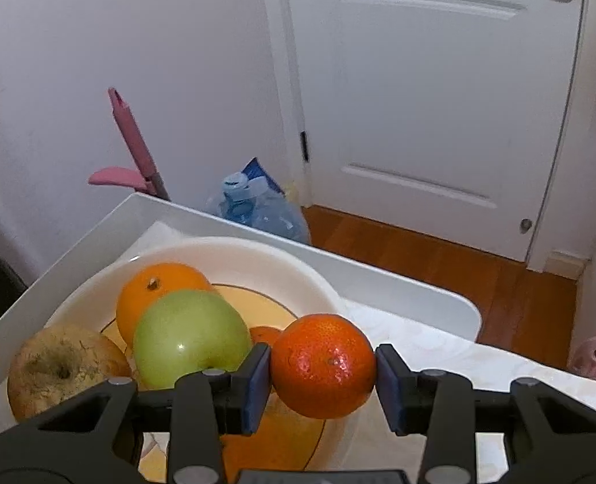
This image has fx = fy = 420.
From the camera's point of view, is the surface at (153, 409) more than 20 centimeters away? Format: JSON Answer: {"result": false}
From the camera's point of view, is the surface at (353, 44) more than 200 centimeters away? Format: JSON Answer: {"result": false}
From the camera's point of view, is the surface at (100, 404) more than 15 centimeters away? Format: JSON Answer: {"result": false}
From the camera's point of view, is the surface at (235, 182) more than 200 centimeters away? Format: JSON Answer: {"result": false}
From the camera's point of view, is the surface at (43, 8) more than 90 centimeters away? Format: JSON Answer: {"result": false}
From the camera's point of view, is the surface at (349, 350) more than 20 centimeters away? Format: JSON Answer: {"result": false}
